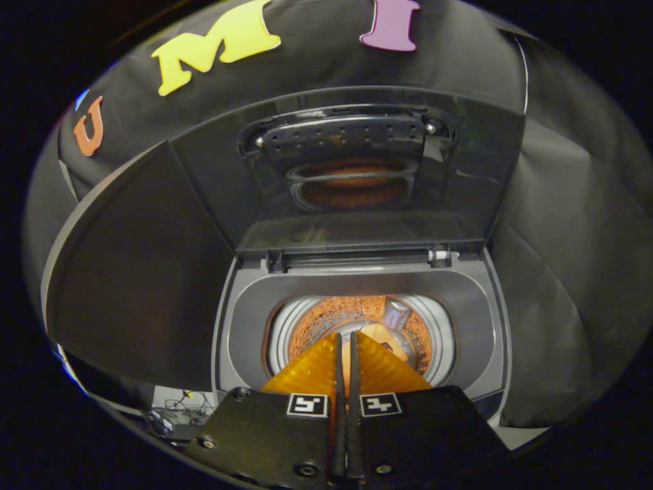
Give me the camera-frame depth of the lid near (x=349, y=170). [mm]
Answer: Looks like 193 millimeters.
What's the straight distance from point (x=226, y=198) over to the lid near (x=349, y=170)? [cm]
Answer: Estimated: 15.0 centimeters.
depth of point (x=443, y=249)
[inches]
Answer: Estimated at 10.4 inches.
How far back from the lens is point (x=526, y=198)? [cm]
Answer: 40.0 centimeters.
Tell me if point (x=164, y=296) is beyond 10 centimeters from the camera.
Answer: yep
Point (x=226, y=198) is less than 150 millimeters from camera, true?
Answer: nope
